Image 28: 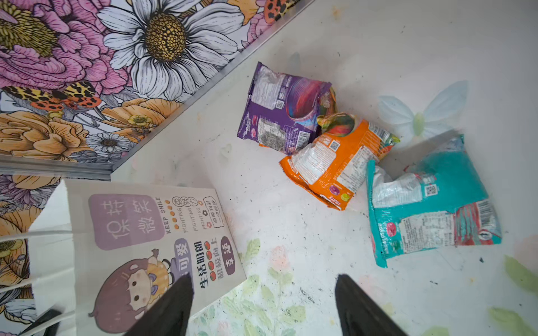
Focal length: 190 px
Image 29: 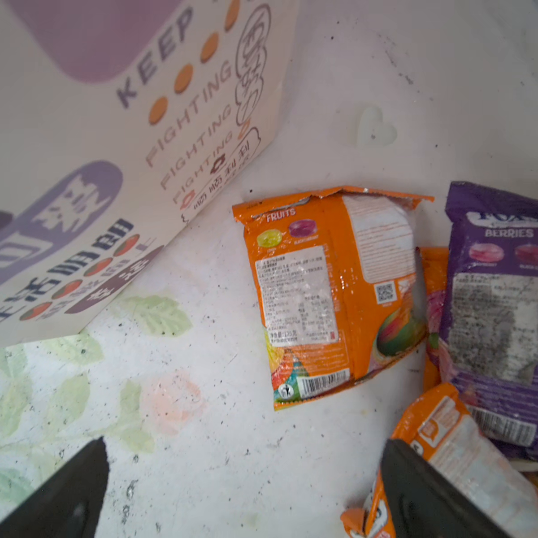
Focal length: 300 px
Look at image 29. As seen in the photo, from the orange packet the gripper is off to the left.
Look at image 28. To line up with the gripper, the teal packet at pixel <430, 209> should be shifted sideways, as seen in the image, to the left.
